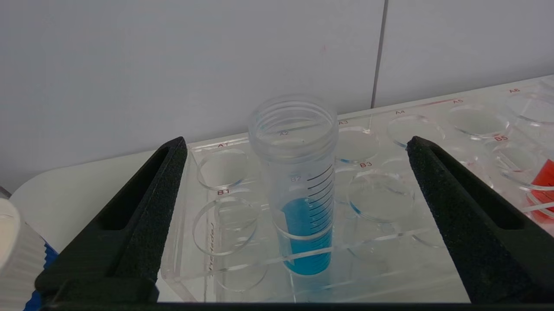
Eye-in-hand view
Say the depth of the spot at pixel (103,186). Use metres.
0.273m from the camera.
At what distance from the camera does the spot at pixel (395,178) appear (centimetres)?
It's roughly 21.9cm from the lens.
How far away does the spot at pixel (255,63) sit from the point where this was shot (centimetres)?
I'd say 25.6cm.
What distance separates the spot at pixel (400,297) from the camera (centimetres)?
Its depth is about 16.8cm.
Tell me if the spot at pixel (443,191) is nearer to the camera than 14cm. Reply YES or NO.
YES.
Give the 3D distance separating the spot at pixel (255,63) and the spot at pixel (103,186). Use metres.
That's roughly 0.191m.
